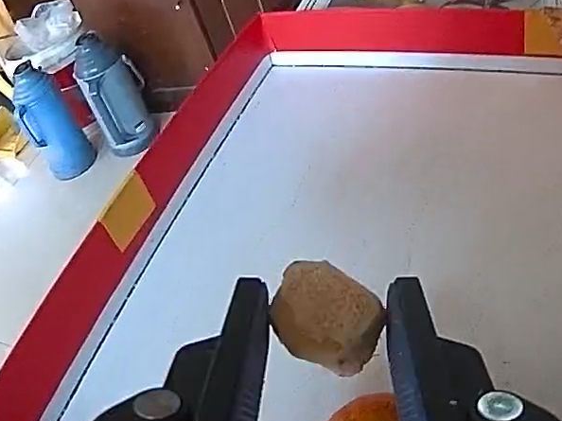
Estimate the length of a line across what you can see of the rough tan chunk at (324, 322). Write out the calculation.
Real size: about 2.0 cm
Edge pixels: (308, 361), (345, 274)
Apparent size = sqrt((345 - 308)^2 + (361 - 274)^2) = 95 px
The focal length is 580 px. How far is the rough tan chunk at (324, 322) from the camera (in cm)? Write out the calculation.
Depth = focal length * real size / apparent size = 580 * 2.0 / 95 = 12.2 cm
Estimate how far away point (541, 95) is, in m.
0.231
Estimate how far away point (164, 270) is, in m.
0.197
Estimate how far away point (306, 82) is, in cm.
26.8
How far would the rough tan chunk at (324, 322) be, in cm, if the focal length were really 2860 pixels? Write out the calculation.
Depth = focal length * real size / apparent size = 2860 * 2.0 / 95 = 60.2 cm
